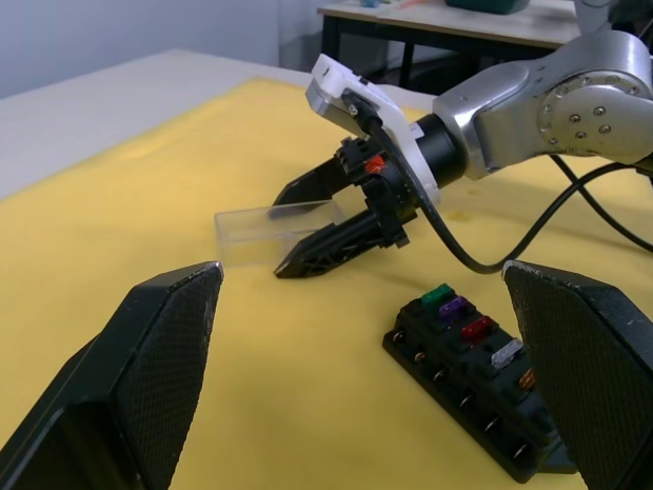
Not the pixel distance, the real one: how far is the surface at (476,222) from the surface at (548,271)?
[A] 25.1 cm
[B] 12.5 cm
A
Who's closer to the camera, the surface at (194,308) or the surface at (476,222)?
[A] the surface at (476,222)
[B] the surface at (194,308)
B
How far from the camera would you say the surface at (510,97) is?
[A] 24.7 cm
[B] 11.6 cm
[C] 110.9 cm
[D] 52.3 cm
A
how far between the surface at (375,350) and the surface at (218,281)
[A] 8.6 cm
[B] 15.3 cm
B
